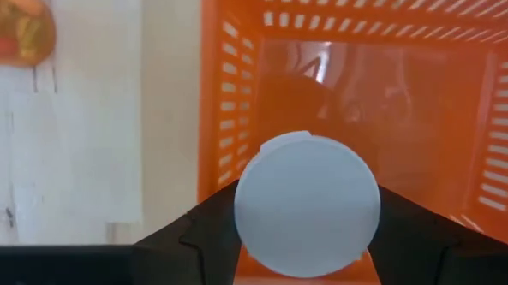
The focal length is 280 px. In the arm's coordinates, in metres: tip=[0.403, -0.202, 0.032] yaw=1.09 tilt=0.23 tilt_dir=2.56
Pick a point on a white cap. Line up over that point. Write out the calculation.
White cap: at (307, 200)
Where the gripper would land: (302, 190)
Gap right in the image: about -0.001 m
Gap up in the image: about 0.005 m (measured parallel to the ground, though from here the point appears below the landing spot)
Image right, in the arm's axes = (cos(yaw), sin(yaw)) = (cos(1.09), sin(1.09)) = (0.462, 0.887)
Image up, in the arm's axes = (-sin(yaw), cos(yaw)) = (-0.887, 0.462)
Move = gap right * image right + gap up * image up = -0.001 * (0.462, 0.887) + 0.005 * (-0.887, 0.462) = (-0.005, 0.001) m
Goal = tip + move = (0.403, -0.202) + (-0.005, 0.001) = (0.398, -0.201) m
Length of the move = sqrt((-0.005)^2 + 0.001^2) = 0.005 m
Lined up before moving (within 0.02 m)? 0.005 < 0.02, so yes
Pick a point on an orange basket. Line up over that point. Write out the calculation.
Orange basket: at (397, 68)
Where the gripper would land: (302, 190)
Gap right in the image: about 0.053 m
Gap up in the image: about 0.052 m
Image right, in the arm's axes = (cos(yaw), sin(yaw)) = (cos(1.09), sin(1.09)) = (0.462, 0.887)
Image up, in the arm's axes = (-sin(yaw), cos(yaw)) = (-0.887, 0.462)
Move = gap right * image right + gap up * image up = 0.053 * (0.462, 0.887) + 0.052 * (-0.887, 0.462) = (-0.022, 0.071) m
Goal = tip + move = (0.403, -0.202) + (-0.022, 0.071) = (0.381, -0.131) m
Length of the move = sqrt((-0.022)^2 + 0.071^2) = 0.074 m
Lined up before moving (within 0.02 m)? 0.074 >= 0.02, so no
